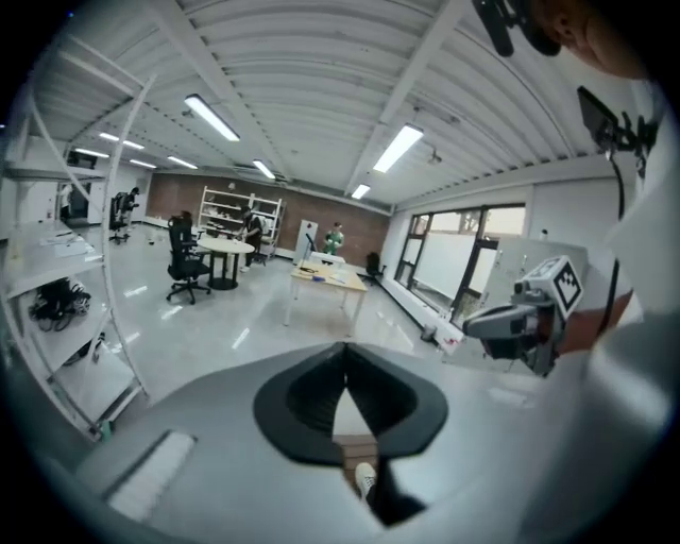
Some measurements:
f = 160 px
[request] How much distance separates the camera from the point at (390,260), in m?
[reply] 4.957
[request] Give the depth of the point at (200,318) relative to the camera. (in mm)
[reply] 1500
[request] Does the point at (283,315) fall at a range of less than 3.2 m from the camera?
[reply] yep
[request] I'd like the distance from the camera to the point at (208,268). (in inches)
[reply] 78.3
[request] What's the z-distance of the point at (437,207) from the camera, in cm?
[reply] 325.8
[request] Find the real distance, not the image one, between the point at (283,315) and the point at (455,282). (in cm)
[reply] 301.8
